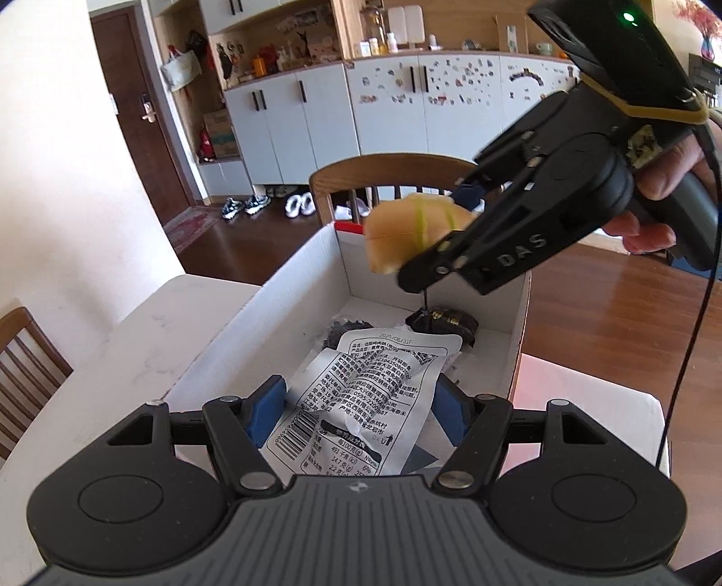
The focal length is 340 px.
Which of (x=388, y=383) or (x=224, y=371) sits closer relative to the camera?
(x=388, y=383)

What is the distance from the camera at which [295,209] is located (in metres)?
2.285

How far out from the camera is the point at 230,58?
6.118 feet

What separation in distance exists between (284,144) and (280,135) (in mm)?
70

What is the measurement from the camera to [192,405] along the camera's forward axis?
233mm

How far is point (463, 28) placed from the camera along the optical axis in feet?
4.369

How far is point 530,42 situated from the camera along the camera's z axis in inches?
47.63

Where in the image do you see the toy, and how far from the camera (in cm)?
[406,229], 18.0 cm

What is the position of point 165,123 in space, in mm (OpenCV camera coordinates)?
(-1664, -1527, 2296)

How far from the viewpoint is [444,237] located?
0.163 metres

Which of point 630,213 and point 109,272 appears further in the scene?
point 109,272

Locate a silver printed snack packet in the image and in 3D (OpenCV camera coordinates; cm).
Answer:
(361,396), at (0.2, 3.9, 13.3)

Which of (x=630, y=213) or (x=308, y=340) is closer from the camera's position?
(x=630, y=213)

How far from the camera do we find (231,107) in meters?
2.014

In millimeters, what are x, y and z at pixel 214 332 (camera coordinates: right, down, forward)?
(-190, 44, 420)

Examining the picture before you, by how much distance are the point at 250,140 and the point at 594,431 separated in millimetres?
2546

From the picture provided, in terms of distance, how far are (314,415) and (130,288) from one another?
1.236m

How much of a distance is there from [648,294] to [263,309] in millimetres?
1831

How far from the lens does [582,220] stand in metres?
0.098
